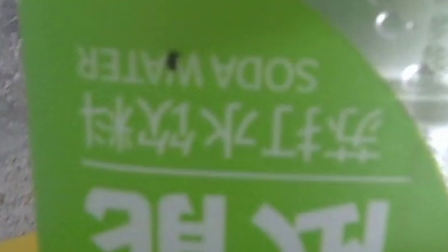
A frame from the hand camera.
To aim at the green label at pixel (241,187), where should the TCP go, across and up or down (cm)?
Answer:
0.4 cm to the left, 4.1 cm up.
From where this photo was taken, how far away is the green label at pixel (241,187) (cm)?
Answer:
4.6 cm.
